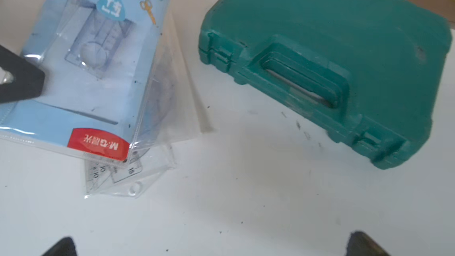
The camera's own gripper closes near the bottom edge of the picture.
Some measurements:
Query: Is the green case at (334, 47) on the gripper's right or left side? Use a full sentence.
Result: The side of the gripper that the green case is on is the right.
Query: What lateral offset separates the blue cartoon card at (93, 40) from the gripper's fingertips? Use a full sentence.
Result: Measured left/right from the fingertips, the blue cartoon card sits 8.4 cm left.
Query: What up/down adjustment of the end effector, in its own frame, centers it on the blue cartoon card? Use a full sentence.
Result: Viewed through the wrist-mounted camera, the blue cartoon card is displaced vertically from the gripper's boresight by 3.8 cm up.
